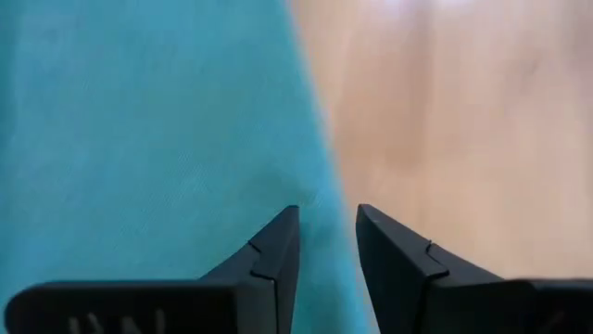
* **the teal towel at pixel <161, 140> in-plane TCP correction:** 7.1 centimeters left, 2.2 centimeters up
* **the teal towel at pixel <161, 140> ahead of fingertips along the approach axis:** 3.1 centimeters
